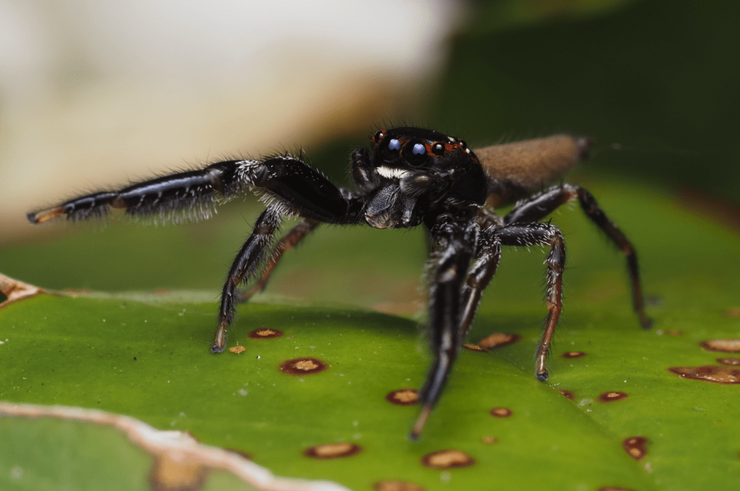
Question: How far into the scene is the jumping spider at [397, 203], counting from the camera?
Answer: 2.0 cm

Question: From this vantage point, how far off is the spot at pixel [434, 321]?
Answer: 1.5 cm

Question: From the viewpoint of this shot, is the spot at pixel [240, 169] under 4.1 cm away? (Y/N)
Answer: Y

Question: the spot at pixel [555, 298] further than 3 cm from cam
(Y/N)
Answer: N

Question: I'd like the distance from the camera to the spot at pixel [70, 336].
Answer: 1.7 cm

